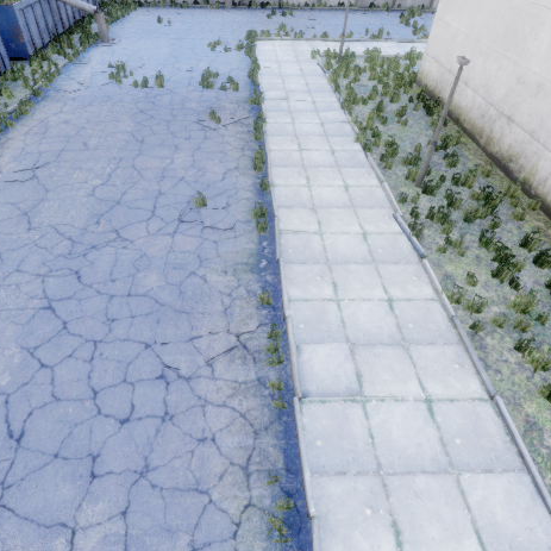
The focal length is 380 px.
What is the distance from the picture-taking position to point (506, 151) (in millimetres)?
11210

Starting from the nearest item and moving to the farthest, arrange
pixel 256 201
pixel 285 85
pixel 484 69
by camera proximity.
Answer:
pixel 256 201
pixel 484 69
pixel 285 85

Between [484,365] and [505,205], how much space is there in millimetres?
5351

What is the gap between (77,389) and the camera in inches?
233

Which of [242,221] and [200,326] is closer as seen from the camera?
[200,326]

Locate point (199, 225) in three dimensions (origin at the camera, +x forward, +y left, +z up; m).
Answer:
(8.84, 1.82, 1.21)

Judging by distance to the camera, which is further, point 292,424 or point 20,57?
point 20,57

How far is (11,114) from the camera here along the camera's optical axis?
40.4 ft

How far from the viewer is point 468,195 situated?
33.8ft

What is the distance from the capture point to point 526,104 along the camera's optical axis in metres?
10.3

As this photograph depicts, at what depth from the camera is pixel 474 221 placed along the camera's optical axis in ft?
31.1

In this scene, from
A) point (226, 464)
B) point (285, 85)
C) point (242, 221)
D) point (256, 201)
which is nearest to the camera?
point (226, 464)

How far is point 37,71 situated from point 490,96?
17.7 m

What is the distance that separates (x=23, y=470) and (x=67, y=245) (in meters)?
4.55

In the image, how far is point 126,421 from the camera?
5.67 m

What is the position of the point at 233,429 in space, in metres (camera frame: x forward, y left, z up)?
(5.75, 0.63, -2.20)

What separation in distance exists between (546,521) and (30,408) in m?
7.08

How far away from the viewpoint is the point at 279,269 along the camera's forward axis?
314 inches

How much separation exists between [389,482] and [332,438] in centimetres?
86

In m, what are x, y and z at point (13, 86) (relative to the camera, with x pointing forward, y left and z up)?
(14.12, 10.70, 7.73)

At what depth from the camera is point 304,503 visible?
205 inches

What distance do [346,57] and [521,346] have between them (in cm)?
1590
